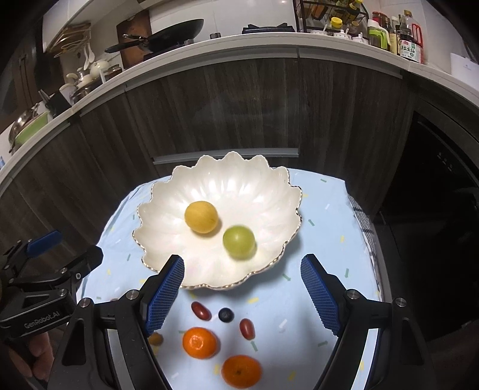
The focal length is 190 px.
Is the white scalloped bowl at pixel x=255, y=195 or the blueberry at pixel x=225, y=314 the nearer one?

blueberry

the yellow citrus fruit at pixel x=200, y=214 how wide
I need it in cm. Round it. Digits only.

6

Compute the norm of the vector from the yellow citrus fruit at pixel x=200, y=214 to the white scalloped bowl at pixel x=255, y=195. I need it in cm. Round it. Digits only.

12

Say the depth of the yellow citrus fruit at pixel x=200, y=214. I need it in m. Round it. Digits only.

0.30

